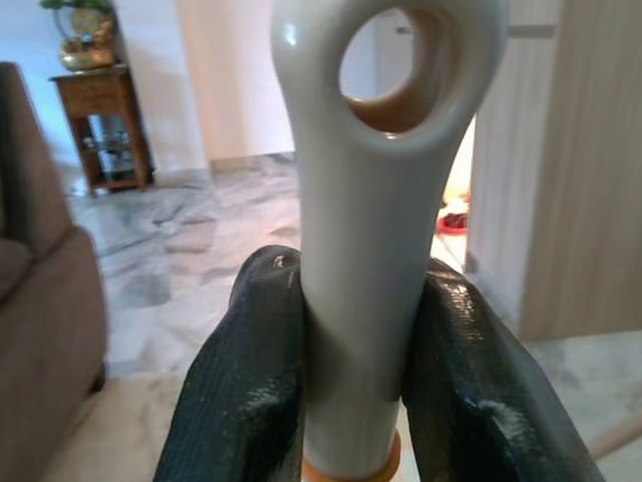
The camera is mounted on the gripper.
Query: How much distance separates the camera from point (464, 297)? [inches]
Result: Close to 3.0 in.
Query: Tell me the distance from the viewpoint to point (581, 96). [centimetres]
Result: Its depth is about 90.9 cm.
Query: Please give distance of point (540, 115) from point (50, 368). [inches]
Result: Around 43.1 in, point to point.
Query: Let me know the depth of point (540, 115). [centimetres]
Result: Somewhere near 95.0 cm.
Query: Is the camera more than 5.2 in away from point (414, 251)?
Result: no
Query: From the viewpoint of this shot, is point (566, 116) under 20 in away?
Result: no
